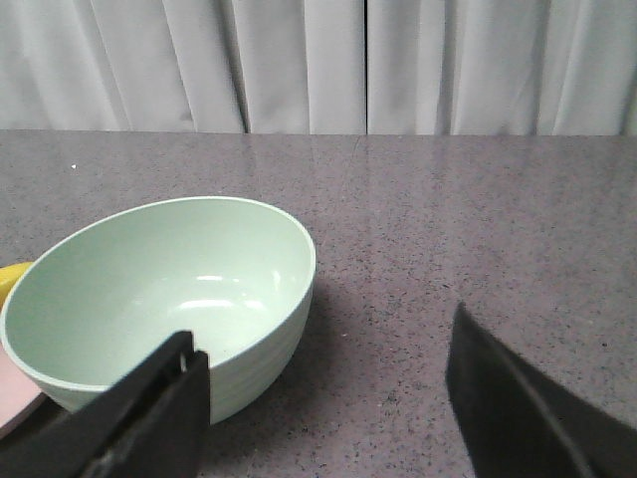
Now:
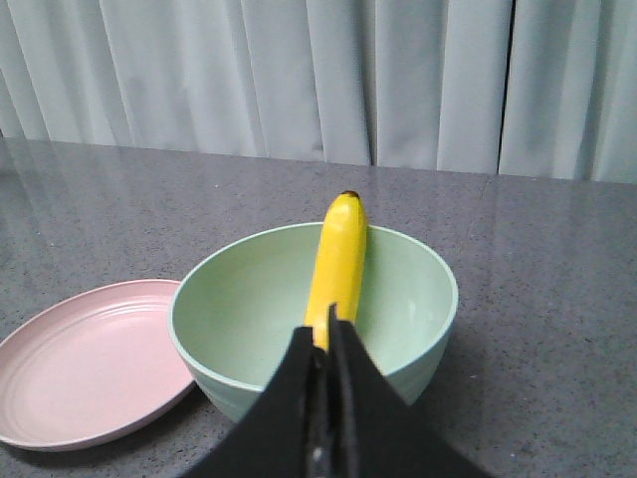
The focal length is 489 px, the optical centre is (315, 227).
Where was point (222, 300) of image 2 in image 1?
[72, 294]
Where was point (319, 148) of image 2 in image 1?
[188, 118]
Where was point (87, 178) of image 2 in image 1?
out of view
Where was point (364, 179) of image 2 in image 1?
[238, 148]
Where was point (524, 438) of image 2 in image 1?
[389, 387]
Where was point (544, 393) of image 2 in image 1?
[408, 341]
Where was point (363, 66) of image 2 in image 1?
[224, 28]
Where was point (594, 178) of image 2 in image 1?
[452, 132]
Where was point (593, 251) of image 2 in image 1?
[451, 202]
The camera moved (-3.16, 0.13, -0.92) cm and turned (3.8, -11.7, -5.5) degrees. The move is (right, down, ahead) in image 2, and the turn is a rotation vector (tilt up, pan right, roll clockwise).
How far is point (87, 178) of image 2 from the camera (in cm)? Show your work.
Match in image 1: out of view, so can't triangulate
Depth ~ 88.1 cm
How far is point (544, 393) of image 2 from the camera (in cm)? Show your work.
Match in image 1: (408, 341)
Lens distortion: small
With the camera's turn undone = (408, 341) rotated by (-3.8, 11.7, 5.5) degrees = (506, 398)
Parallax in x = 506 - 544 = -38 px
Pixels from centre = 506 - 315 = 191 px
Depth = (focal length * move right - pixels from centre * move ahead) / parallax = (489 * (-3.16) - 191 * (-0.92)) / (-38) = (-1545.24 - (-175.72)) / (-38) = -1369.52 / (-38) = 36.0 cm
